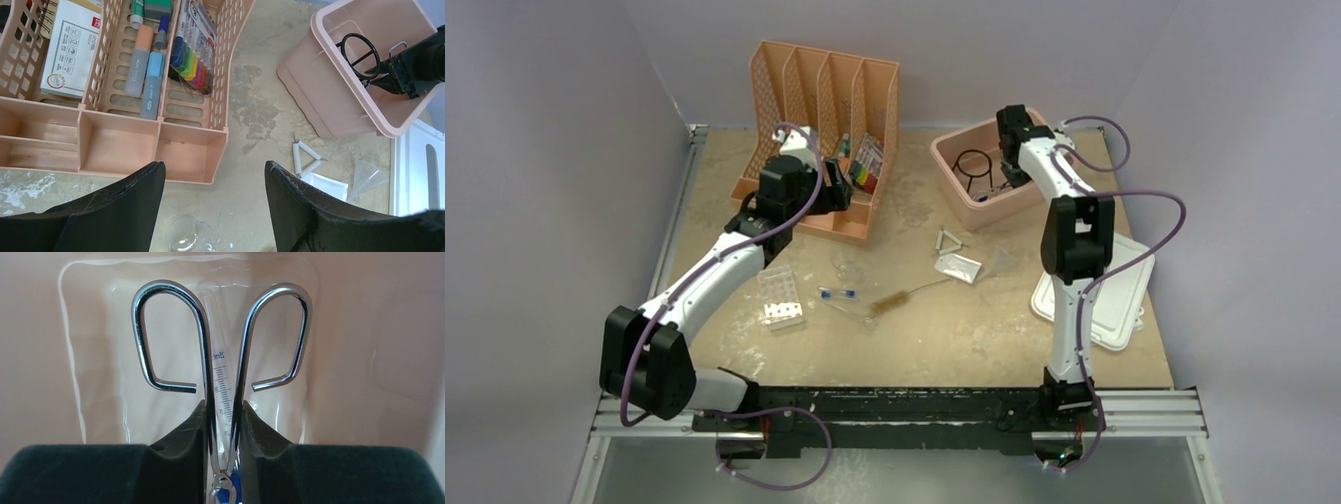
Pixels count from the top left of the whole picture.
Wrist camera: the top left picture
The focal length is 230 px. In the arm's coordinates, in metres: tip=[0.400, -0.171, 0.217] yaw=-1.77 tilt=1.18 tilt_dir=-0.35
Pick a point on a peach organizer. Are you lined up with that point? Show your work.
Peach organizer: pixel (120, 141)
Spot straight below the gripper: (177, 184)
Gap right in the picture ≈ -0.075 m
Gap up in the picture ≈ 0.052 m
Picture right, in the arm's axes = (cos(yaw), sin(yaw)) = (cos(-1.77), sin(-1.77)) = (-0.198, -0.980)
Picture up, in the arm's axes = (-sin(yaw), cos(yaw)) = (0.980, -0.198)
Move = gap right · picture right + gap up · picture up = -0.075 · (-0.198, -0.980) + 0.052 · (0.980, -0.198) = (0.066, 0.063) m
New position = tip + move = (0.400, -0.171) + (0.066, 0.063) = (0.466, -0.108) m
Length of the move = √(0.066² + 0.063²) = 0.091 m
Lined up (within 0.02 m)? 0.091 ≥ 0.02, so no
